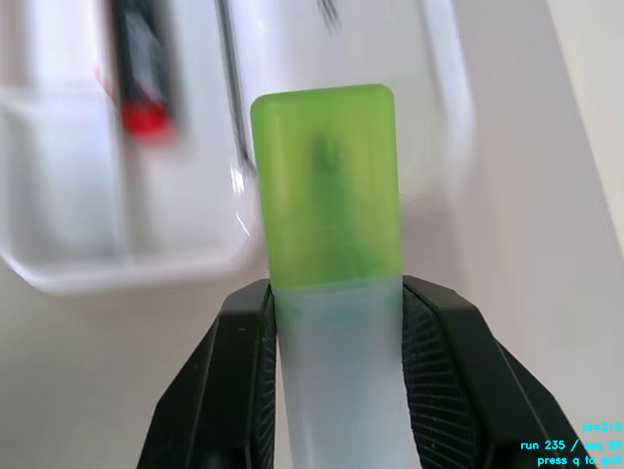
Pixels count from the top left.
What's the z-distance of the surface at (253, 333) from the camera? 71 millimetres
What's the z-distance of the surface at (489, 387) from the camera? 62 millimetres
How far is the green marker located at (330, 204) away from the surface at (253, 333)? 27 millimetres
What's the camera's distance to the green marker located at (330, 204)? 84 millimetres
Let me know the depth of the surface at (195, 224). 183 millimetres
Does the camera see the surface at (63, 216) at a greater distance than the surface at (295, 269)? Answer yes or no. Yes
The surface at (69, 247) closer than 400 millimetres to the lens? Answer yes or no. Yes
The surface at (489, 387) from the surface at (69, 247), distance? 156 millimetres
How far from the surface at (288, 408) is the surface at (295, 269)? 30 millimetres
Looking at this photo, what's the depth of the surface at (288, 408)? 95 millimetres
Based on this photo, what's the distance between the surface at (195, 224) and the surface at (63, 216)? 48 millimetres
